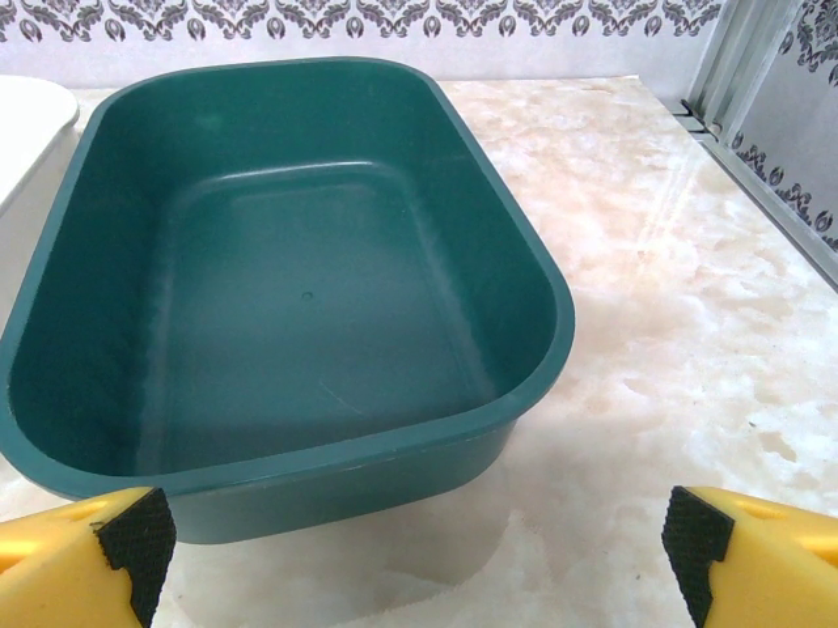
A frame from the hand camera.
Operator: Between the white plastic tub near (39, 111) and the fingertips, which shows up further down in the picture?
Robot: the fingertips
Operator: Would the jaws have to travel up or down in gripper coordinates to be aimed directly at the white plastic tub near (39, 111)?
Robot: up
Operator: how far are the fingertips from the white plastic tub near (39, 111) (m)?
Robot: 0.295 m
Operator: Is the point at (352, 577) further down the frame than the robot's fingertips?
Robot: yes
